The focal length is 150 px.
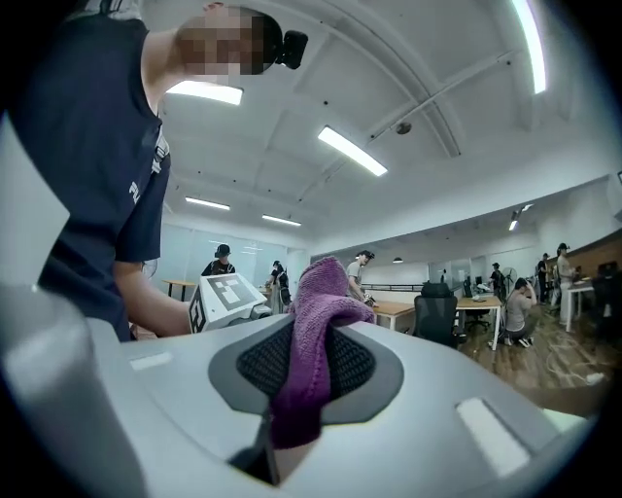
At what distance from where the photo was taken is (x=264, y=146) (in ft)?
9.02

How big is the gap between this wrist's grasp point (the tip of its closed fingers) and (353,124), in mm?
3038

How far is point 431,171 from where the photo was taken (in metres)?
2.34

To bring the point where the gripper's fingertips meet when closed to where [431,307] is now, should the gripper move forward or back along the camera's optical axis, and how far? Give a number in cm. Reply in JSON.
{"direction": "forward", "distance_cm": 127.0}

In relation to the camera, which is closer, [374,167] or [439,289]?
[439,289]

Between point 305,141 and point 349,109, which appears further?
point 305,141

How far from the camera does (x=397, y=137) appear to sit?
211.3 cm

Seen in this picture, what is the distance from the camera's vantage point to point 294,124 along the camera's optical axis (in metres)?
2.23

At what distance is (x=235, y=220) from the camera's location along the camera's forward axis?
4.79 metres

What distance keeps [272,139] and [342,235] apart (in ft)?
10.77

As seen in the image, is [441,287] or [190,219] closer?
[441,287]

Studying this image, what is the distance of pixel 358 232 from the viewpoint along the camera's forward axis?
4050 mm

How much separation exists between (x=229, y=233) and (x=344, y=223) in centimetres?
384.0

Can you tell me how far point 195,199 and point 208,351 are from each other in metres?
4.53

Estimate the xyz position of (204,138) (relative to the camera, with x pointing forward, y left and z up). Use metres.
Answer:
(2.380, 2.345, 2.285)

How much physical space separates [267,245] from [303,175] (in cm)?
283.0

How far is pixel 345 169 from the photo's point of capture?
3308 mm

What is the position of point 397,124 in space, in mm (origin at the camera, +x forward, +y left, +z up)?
(1354, -1063, 1463)

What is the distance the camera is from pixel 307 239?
20.294ft

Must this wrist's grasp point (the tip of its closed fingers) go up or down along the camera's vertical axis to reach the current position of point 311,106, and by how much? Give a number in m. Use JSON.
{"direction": "up", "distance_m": 2.268}

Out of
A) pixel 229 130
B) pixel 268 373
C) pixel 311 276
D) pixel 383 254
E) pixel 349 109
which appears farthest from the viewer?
pixel 383 254

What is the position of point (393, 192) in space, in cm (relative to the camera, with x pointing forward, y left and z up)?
(315.8, -195.5, 121.8)

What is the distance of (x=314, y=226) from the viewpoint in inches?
245.48

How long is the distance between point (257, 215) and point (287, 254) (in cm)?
191.3

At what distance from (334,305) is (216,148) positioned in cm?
407.1

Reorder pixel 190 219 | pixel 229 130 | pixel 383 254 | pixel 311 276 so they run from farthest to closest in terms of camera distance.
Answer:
pixel 383 254 > pixel 190 219 > pixel 229 130 > pixel 311 276

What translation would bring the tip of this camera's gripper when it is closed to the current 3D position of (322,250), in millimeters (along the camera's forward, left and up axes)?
(5404, -405, -233)
